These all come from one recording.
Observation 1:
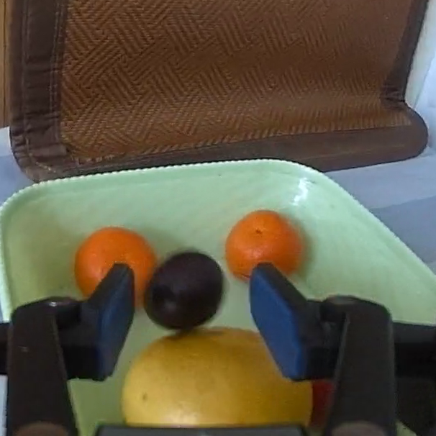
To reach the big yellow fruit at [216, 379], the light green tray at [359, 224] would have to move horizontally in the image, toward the left.
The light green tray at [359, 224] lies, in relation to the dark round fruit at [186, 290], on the right side of it in the image.
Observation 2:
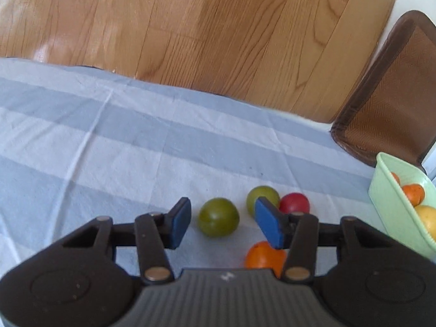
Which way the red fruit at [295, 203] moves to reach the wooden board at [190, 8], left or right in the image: left.
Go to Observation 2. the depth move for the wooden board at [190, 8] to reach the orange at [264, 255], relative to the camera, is closer
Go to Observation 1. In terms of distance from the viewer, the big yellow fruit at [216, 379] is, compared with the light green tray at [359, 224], closer.
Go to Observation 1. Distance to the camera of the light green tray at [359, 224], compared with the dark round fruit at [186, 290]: farther.
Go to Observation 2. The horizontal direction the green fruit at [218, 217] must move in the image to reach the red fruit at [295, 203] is right.
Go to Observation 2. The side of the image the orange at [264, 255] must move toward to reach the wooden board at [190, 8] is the left.
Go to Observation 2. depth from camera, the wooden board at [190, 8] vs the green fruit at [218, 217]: farther
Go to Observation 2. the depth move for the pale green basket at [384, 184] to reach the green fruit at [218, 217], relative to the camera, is closer
